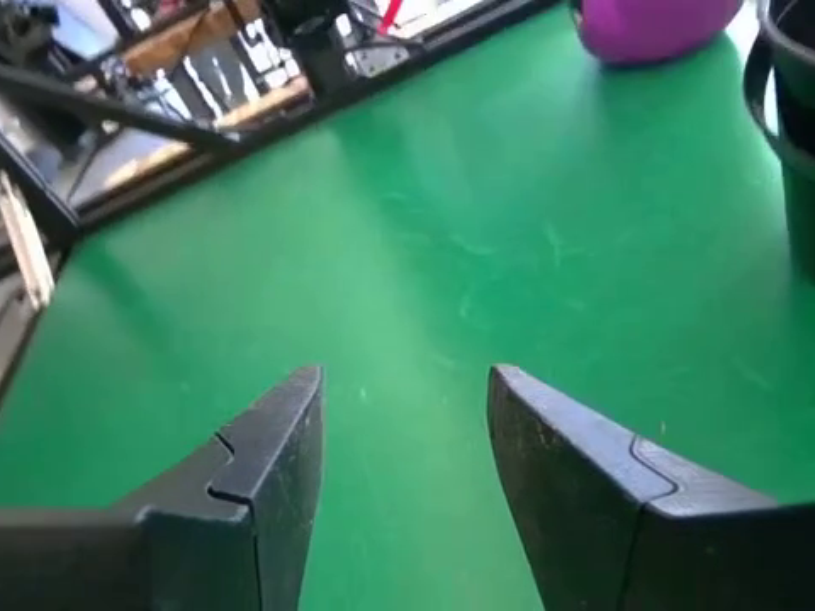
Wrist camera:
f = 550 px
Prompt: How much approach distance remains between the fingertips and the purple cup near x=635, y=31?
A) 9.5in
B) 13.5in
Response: B)

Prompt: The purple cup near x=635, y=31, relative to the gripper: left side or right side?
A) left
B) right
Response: B)

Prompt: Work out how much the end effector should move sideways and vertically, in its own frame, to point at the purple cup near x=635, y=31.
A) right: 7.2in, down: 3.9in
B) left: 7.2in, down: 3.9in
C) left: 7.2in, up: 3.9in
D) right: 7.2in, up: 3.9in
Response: D)

